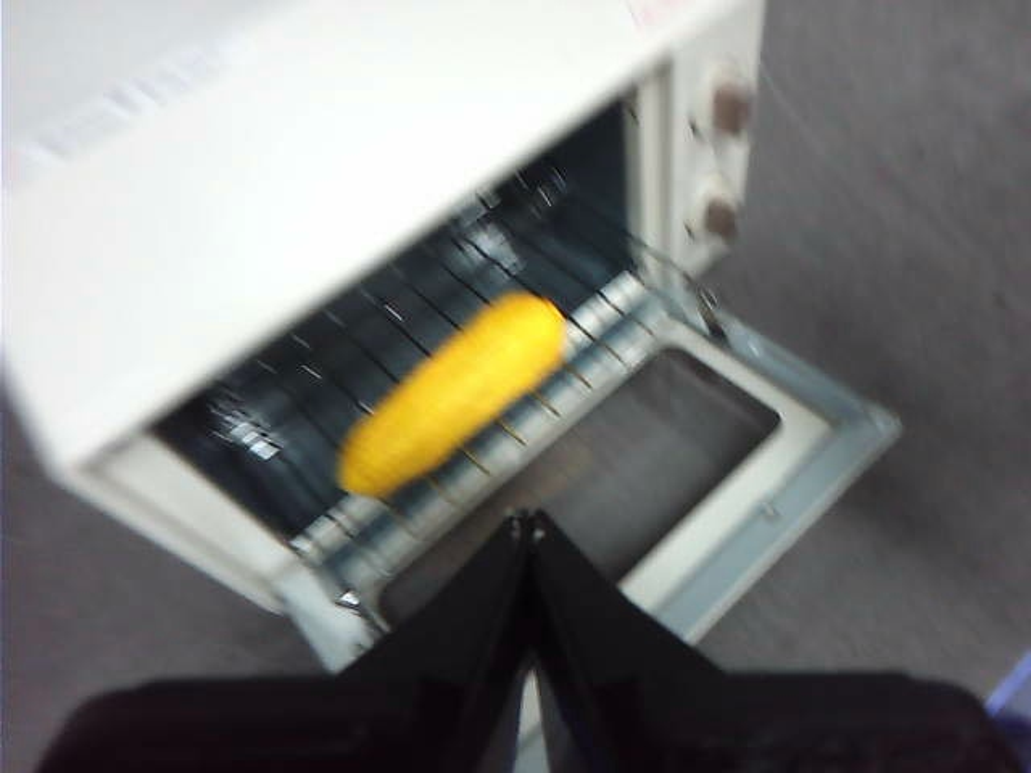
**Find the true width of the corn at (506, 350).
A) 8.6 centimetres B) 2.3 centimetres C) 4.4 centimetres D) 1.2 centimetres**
C)

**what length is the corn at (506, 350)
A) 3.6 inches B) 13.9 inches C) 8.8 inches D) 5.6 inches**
D)

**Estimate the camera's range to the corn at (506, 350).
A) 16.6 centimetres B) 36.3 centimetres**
B)

